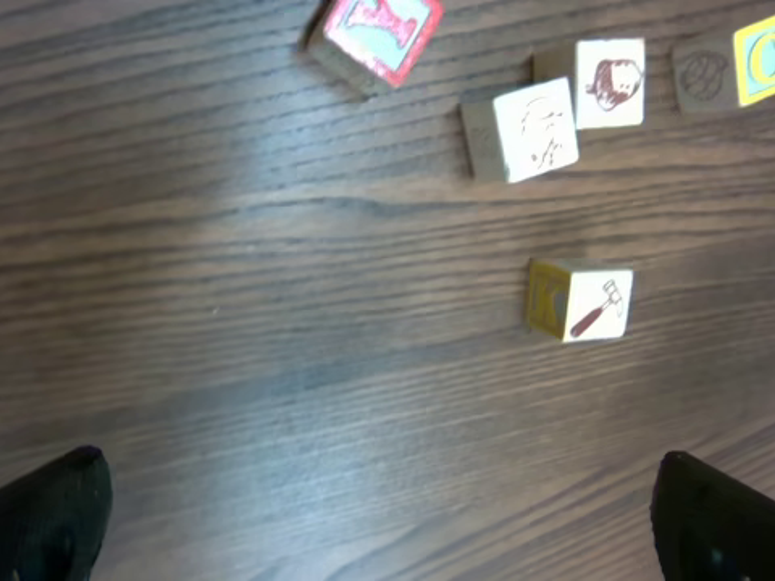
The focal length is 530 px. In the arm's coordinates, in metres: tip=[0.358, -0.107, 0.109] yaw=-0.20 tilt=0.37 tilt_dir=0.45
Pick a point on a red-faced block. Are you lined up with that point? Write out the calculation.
Red-faced block: pixel (372, 34)
Where the gripper would land: (284, 308)
Offset right in the image ~ 0.025 m
Offset up in the image ~ 0.094 m
Image right, in the arm's axes = (cos(yaw), sin(yaw)) = (cos(-0.20), sin(-0.20)) = (0.980, -0.199)
Image up, in the arm's axes = (-sin(yaw), cos(yaw)) = (0.199, 0.980)
Move = offset right * image right + offset up * image up = 0.025 * (0.980, -0.199) + 0.094 * (0.199, 0.980) = (0.043, 0.087) m
Goal = tip + move = (0.358, -0.107) + (0.043, 0.087) = (0.401, -0.020) m
Length of the move = sqrt(0.043**2 + 0.087**2) = 0.097 m
Lined up (within 0.02 m)? 0.097 >= 0.02, so no
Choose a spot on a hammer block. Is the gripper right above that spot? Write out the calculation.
Hammer block: pixel (580, 289)
Where the gripper would land: (284, 308)
Offset right in the image ~ 0.113 m
Offset up in the image ~ 0.008 m
Image right, in the arm's axes = (cos(yaw), sin(yaw)) = (cos(-0.20), sin(-0.20)) = (0.980, -0.199)
Image up, in the arm's axes = (-sin(yaw), cos(yaw)) = (0.199, 0.980)
Move = offset right * image right + offset up * image up = 0.113 * (0.980, -0.199) + 0.008 * (0.199, 0.980) = (0.112, -0.015) m
Goal = tip + move = (0.358, -0.107) + (0.112, -0.015) = (0.470, -0.122) m
Length of the move = sqrt(0.112**2 + (-0.015)**2) = 0.113 m
Lined up (within 0.02 m)? 0.113 >= 0.02, so no
